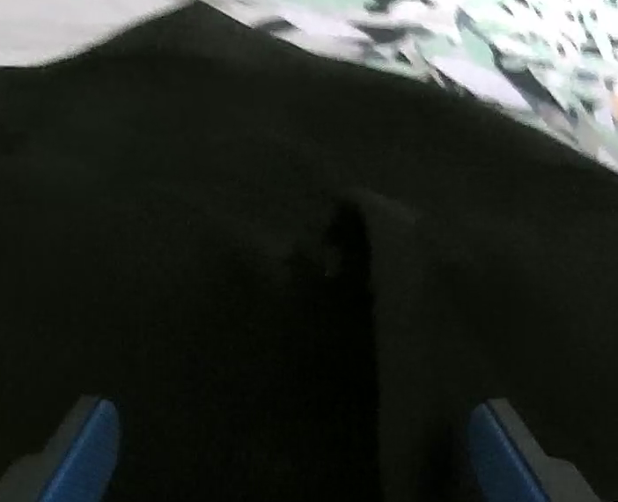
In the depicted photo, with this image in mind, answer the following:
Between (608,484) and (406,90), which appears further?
(406,90)

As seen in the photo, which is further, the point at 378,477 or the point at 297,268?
the point at 297,268

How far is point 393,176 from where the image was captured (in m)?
0.177

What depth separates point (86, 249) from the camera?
144mm

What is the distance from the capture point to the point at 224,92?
0.186 m

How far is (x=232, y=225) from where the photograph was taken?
0.155 meters

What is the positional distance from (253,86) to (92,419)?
131 mm

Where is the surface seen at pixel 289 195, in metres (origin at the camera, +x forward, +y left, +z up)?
(0.165, 0.006, 0.017)

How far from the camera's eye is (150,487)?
111mm

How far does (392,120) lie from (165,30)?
9.6 cm

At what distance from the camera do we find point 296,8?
0.851ft

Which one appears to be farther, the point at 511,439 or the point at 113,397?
the point at 113,397

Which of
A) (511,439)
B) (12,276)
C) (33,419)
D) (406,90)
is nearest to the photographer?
(511,439)

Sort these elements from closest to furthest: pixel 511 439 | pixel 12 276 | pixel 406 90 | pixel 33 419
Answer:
pixel 511 439 < pixel 33 419 < pixel 12 276 < pixel 406 90

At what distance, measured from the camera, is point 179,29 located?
198 millimetres

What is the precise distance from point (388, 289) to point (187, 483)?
7.0 cm

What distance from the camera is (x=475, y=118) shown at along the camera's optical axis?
196 mm

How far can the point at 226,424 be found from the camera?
12.2 centimetres

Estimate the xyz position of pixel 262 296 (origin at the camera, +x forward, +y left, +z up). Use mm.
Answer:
(143, 12, -12)

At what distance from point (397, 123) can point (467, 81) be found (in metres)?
0.084

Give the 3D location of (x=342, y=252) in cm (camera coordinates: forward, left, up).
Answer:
(15.3, -0.9, 0.0)

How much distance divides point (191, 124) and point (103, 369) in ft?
0.292

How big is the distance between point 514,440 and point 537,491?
0.015m
